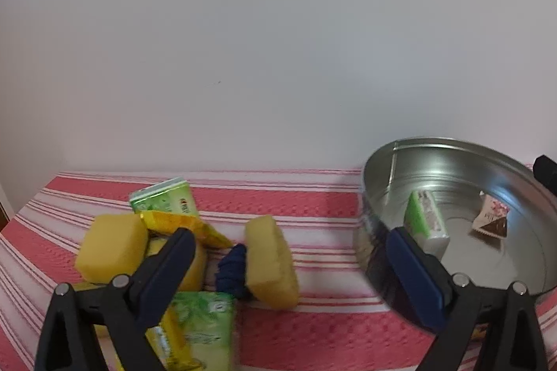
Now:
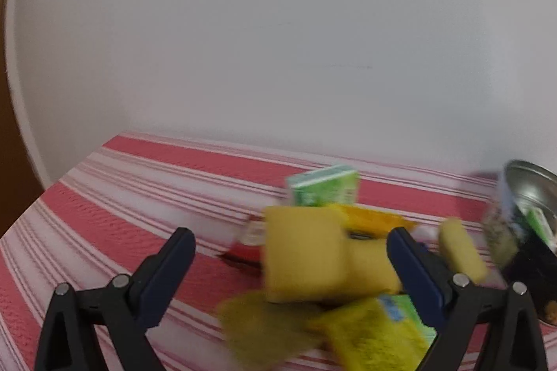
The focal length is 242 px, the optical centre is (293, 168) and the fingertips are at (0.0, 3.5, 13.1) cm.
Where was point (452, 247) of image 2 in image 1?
[247, 245]
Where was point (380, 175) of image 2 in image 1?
[244, 182]
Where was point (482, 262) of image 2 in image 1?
[286, 260]
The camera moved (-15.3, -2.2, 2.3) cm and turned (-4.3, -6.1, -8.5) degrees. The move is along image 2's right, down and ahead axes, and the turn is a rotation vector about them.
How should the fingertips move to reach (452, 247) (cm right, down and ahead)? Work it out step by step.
Match in image 1: (247, 245)
Lens distortion: too large to triangulate
Depth by eye ≈ 16.6 cm
Right of the camera ≈ 13.7 cm
Down from the camera ≈ 6.7 cm
From the fingertips = (right, down, depth) − fingertips = (13.7, 6.7, 16.6) − (0.0, 3.5, 13.1) = (13.7, 3.2, 3.5) cm
Between the fingers? no
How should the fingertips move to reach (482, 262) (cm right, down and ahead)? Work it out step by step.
Match in image 1: (286, 260)
Lens distortion: too large to triangulate
Depth by eye ≈ 14.5 cm
Right of the camera ≈ 16.0 cm
Down from the camera ≈ 7.9 cm
From the fingertips = (right, down, depth) − fingertips = (16.0, 7.9, 14.5) − (0.0, 3.5, 13.1) = (16.0, 4.4, 1.4) cm
Between the fingers? no
